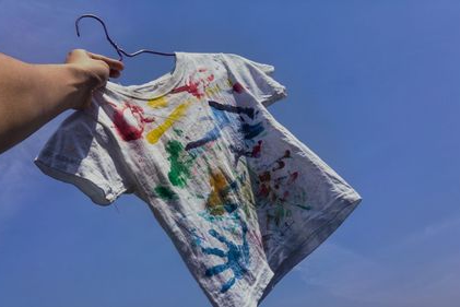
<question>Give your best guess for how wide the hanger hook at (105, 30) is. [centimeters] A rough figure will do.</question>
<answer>roughly 5 centimeters</answer>
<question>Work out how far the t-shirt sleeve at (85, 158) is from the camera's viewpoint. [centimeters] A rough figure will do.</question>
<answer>128 centimeters from the camera.</answer>
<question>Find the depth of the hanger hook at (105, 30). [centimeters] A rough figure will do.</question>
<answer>139 centimeters.</answer>
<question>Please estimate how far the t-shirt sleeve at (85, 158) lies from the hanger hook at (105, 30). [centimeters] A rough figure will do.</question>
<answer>About 24 centimeters.</answer>
